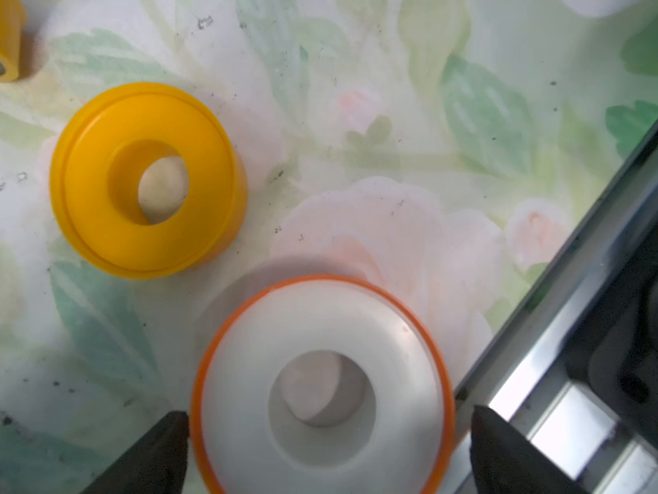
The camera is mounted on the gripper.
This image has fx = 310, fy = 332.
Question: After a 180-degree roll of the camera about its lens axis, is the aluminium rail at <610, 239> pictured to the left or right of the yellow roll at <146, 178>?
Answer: left

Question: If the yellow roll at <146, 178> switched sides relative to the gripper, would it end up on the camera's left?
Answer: no

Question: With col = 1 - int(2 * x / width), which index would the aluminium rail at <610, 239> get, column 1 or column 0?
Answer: column 0

